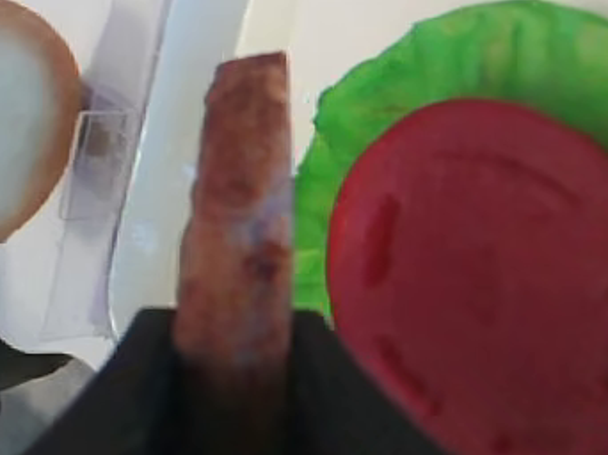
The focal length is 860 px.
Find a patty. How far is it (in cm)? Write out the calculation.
Pixel: (237, 199)
Edge pixels: (173, 335), (290, 337)
Size in the image = sqrt((290 - 173)**2 + (337 - 335)**2) = 117 px
Physical size ~ 1.4 cm
Distance = focal length * physical size / size in the image = 860 * 1.4 / 117 = 10.3 cm
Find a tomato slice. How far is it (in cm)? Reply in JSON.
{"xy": [509, 299], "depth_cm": 18.4}
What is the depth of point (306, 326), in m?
0.11
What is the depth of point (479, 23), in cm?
19.6
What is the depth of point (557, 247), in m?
0.18
